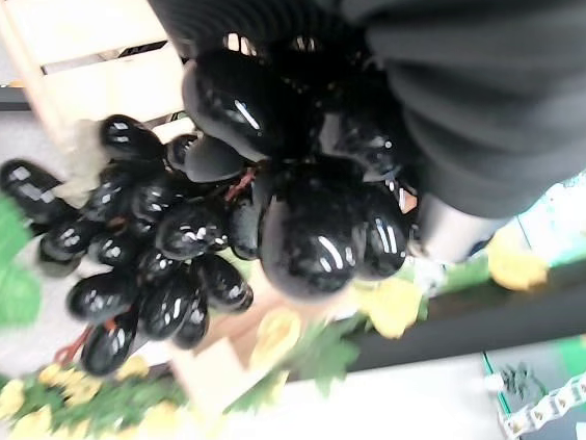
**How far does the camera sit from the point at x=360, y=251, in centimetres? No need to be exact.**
8 cm.

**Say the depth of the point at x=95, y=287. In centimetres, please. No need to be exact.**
13 cm.

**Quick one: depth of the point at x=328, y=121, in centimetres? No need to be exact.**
It's 8 cm away.

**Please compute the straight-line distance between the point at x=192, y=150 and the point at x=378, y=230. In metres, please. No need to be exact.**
roughly 0.06 m

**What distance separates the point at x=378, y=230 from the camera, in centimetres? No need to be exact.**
It's roughly 8 cm from the lens.

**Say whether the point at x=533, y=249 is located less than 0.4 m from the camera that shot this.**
Yes

